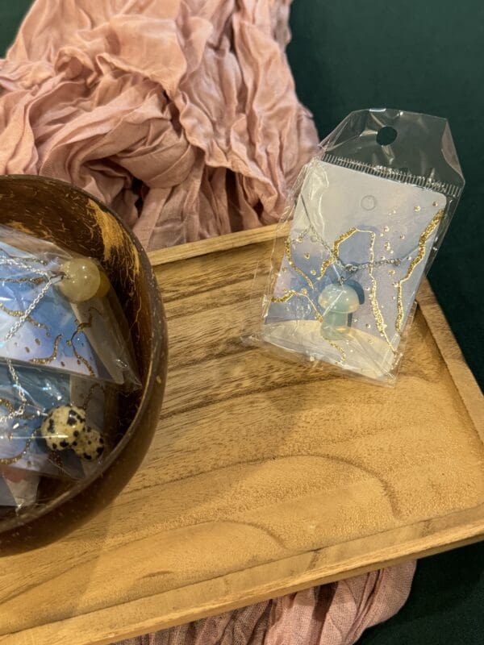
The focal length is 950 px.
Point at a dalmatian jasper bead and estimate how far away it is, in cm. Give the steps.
Pixel: (63, 427)
Endpoints: (47, 447), (80, 408)
Apparent span = √((80 - 47)² + (447 - 408)²) = 51 px
Real span ≈ 1.5 cm
Depth = focal length · real span / apparent span = 950 · 1.5 / 51 = 27.9 cm
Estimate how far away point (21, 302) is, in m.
0.292
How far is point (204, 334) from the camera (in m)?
0.349
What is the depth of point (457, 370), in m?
0.337
